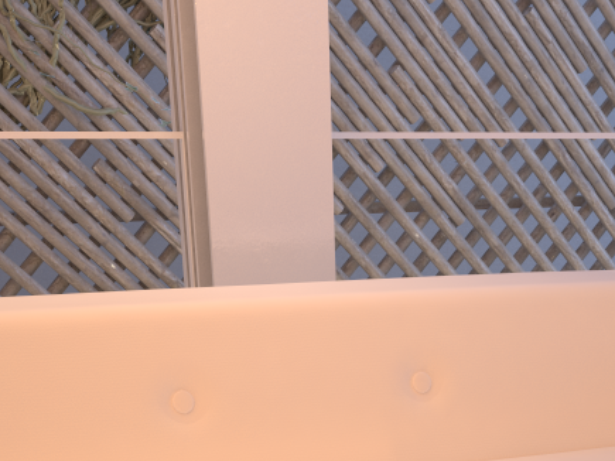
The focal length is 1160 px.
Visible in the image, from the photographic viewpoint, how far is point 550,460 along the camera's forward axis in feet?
3.41

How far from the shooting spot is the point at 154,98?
3016 mm

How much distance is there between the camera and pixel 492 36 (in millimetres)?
3387

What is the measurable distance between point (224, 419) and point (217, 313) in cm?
9

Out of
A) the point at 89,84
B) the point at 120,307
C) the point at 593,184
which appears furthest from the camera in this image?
the point at 593,184

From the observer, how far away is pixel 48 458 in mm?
971

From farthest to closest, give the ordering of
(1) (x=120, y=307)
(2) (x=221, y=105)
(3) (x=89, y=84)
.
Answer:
(3) (x=89, y=84) > (2) (x=221, y=105) > (1) (x=120, y=307)

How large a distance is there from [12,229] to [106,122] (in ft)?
1.08

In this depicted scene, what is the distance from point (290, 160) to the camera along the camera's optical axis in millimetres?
1445

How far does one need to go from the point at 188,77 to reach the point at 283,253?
220 millimetres

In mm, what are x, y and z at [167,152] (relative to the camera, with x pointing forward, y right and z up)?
(3095, -334, 166)

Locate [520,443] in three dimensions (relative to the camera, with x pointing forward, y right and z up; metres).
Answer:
(1.10, 0.20, -0.19)

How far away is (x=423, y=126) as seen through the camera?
3.39 m

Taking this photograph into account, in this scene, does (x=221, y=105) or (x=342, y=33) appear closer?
(x=221, y=105)

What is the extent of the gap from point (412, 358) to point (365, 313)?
59mm

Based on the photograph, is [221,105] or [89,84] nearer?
[221,105]

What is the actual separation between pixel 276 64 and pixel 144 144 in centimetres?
162

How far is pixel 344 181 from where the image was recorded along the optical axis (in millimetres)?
3296

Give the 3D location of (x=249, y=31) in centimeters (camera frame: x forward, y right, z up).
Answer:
(142, -6, 20)

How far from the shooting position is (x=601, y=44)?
3.53 meters

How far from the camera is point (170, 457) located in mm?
998

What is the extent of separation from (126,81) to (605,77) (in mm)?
1370

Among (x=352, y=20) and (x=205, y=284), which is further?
(x=352, y=20)
